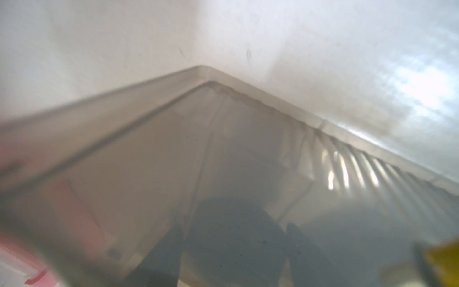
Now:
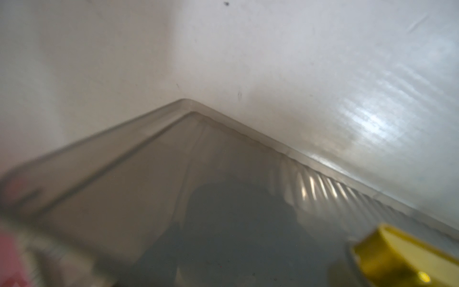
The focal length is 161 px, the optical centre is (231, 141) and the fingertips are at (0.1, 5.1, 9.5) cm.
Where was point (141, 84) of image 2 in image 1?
[145, 54]
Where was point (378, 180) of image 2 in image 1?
[440, 160]
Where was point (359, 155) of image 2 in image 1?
[414, 130]
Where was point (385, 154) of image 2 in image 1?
[449, 130]
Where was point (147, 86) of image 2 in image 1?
[151, 55]
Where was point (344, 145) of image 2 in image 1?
[394, 119]
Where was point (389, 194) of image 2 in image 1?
[453, 178]
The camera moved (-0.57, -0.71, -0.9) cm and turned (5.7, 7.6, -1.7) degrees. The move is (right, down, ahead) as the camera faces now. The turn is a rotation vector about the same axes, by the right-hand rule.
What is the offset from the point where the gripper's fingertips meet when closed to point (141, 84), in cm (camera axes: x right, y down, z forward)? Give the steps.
In image 1: (145, 54)
Lens distortion: small
Without the rotation = (145, 54) rotated by (-5.7, -7.6, 1.7) degrees = (123, 65)
Parallax in y = 65 - 84 = -19 px
Pixels from centre = 65 - 141 = -76 px
Depth = (focal length * move down - pixels from centre * move ahead) / parallax = (161 * (-0.71) - (-76) * (-0.9)) / (-19) = (-114.31 - 68.4) / (-19) = -182.71 / (-19) = 9.6 cm
Right of the camera ~ -5.4 cm
Down from the camera ~ -3.2 cm
From the fingertips = (right, down, depth) - fingertips = (-5.4, -3.2, 9.6) - (0.1, 5.1, 9.5) = (-5.5, -8.3, 0.1) cm
Between the fingers? no
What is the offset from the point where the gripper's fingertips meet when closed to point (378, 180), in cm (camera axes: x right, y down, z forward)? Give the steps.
In image 1: (440, 160)
Lens distortion: small, but non-square pixels can throw off triangulation
Depth by eye ~ 8.4 cm
Right of the camera = (x - centre x) * depth / focal length = (378 - 231) * 8.4 / 161 = 7.7 cm
Down from the camera = (y - centre y) * depth / focal length = (180 - 141) * 8.4 / 161 = 2.0 cm
From the fingertips = (right, down, depth) - fingertips = (7.7, 2.0, 8.4) - (0.1, 5.1, 9.5) = (7.6, -3.1, -1.1) cm
Between the fingers? no
